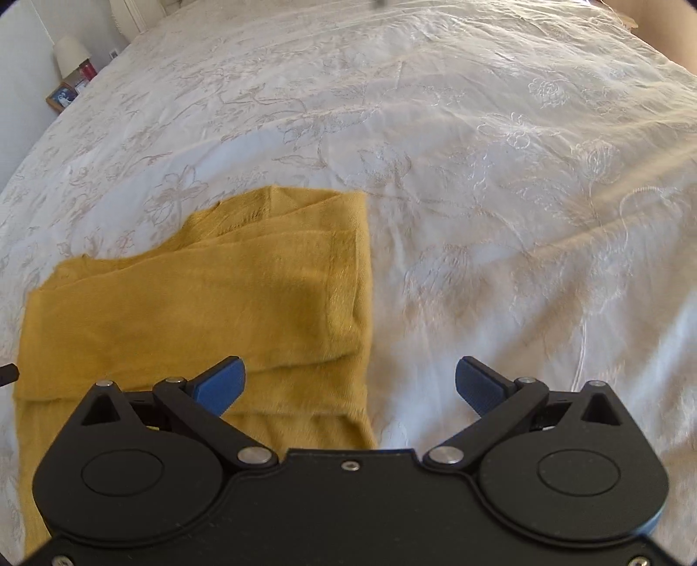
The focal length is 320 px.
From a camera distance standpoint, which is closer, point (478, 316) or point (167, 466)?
point (167, 466)

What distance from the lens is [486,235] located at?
19.5 centimetres

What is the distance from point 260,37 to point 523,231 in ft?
2.115

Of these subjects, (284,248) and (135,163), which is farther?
(135,163)

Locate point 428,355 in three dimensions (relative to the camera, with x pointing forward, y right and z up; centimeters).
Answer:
(17.2, 4.1, -3.7)

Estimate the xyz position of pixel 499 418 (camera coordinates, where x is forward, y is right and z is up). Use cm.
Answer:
(6.8, 3.5, -3.1)

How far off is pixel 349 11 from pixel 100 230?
0.611m

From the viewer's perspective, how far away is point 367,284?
19.3 cm

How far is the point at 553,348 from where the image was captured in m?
0.150

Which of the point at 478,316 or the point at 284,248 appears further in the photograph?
the point at 284,248

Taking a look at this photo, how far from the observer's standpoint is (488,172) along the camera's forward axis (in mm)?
216

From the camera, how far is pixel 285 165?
0.840ft

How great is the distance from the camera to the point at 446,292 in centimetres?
18.6

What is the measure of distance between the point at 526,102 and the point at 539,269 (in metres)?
0.197

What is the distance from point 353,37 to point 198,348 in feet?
1.608

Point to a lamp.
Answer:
(72,54)

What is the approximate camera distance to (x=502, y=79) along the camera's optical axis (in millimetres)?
274

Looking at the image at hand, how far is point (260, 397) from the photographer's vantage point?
6.63 inches

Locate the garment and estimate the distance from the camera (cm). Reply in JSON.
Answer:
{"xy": [209, 314], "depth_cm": 19.8}
